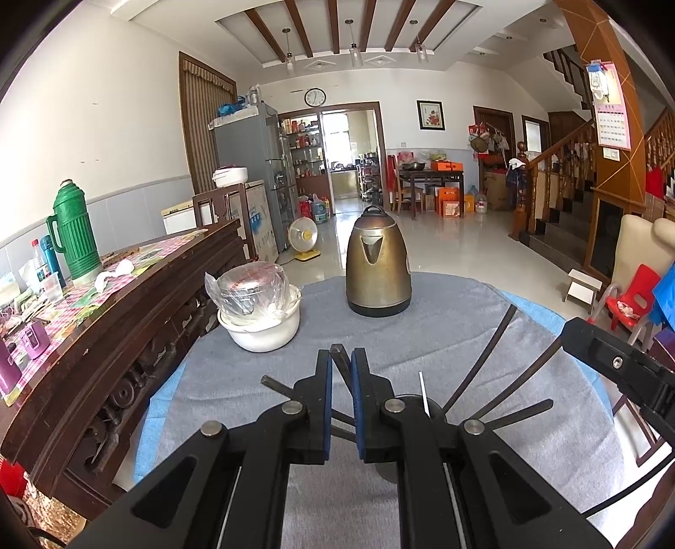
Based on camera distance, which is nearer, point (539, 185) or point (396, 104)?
point (539, 185)

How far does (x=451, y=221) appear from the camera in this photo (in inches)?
133.94

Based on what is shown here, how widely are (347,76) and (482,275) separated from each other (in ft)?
12.664

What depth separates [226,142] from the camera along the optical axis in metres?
2.356

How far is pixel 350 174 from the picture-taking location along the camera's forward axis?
14.771ft

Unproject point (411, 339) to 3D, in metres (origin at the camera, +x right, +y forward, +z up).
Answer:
(0.145, 0.484, -0.095)

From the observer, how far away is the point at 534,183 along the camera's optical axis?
6.828 ft

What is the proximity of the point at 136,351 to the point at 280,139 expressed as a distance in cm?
343.6

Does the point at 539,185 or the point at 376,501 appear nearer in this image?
the point at 376,501

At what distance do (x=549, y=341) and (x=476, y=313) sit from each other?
0.186m

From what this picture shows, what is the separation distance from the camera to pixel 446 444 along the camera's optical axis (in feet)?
0.202

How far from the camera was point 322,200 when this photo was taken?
4.253 meters

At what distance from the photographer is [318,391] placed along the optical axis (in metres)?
0.089

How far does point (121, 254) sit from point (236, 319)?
0.732m

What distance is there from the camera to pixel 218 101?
2.366 metres

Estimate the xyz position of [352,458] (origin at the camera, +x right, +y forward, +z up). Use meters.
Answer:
(0.020, 0.284, -0.218)

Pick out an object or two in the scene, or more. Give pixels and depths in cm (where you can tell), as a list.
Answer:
- dark wooden sideboard [106,330]
- brass kettle [378,270]: 52.5 cm
- dark utensil cup [433,407]
- dark chopstick [338,351]: 12.7 cm
- green thermos [76,237]
- plastic-wrapped pot [257,308]: 45.0 cm

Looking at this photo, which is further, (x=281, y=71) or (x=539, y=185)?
(x=281, y=71)
